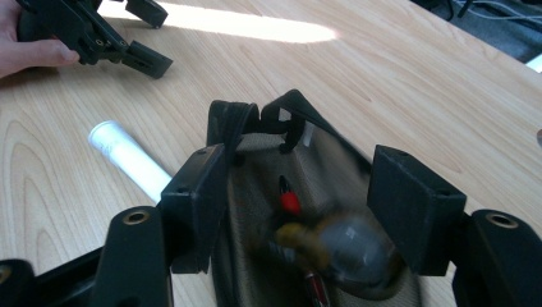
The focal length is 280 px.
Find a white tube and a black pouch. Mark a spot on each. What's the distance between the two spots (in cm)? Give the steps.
White tube: at (110, 138), depth ≈ 20.4 cm
Black pouch: at (283, 142), depth ≈ 21.5 cm
Offset in the image plane ≈ 12.8 cm
Depth offset = 21.5 - 20.4 = 1.1 cm
Distance = √(offset in the image plane² + depth offset²) = √(12.8² + 1.1²) = 12.8 cm
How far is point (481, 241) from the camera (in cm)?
6.0
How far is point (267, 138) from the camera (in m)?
0.22
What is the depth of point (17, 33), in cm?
24.5
